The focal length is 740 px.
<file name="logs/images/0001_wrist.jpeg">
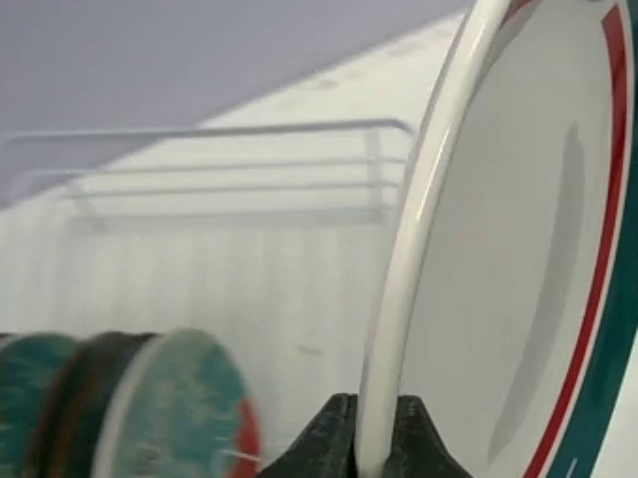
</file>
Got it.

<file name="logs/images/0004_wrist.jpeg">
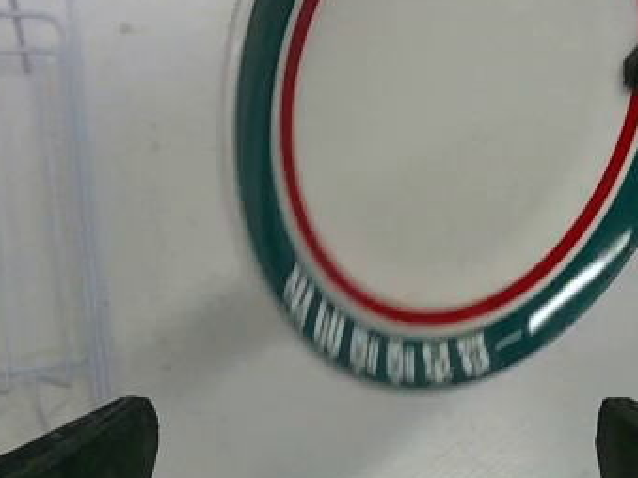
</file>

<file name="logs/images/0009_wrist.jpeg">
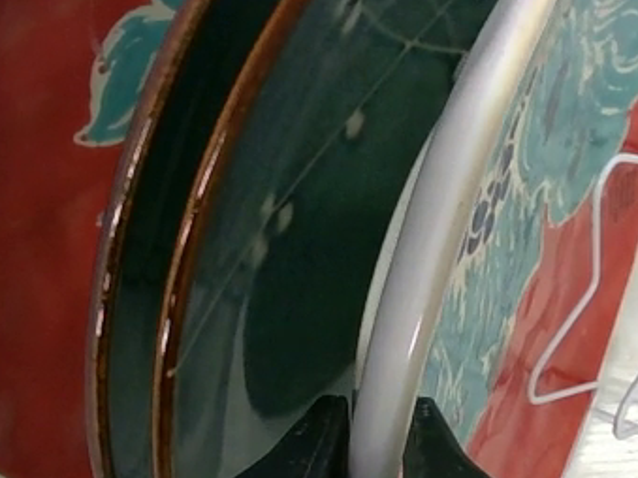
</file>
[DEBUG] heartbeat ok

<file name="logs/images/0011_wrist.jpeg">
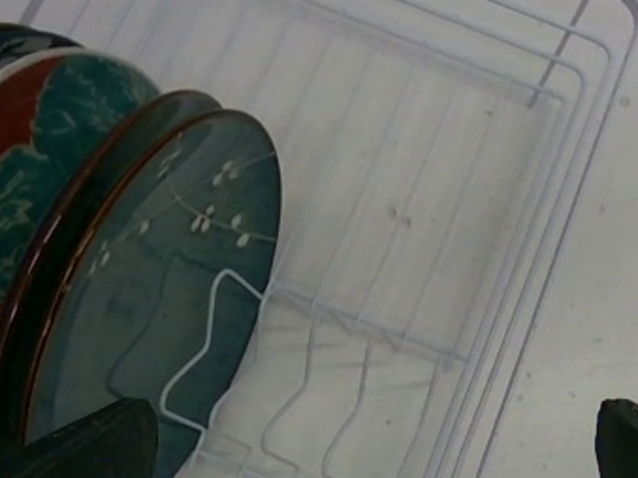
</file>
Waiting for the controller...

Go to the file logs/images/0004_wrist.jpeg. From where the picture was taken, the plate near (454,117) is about 0.259 meters away.
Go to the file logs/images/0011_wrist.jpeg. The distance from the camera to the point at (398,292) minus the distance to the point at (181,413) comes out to 0.075 meters.
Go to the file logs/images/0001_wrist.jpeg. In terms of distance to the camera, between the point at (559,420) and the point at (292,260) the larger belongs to the point at (292,260).
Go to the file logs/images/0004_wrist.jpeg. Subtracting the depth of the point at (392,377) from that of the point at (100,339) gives 0.178 meters.
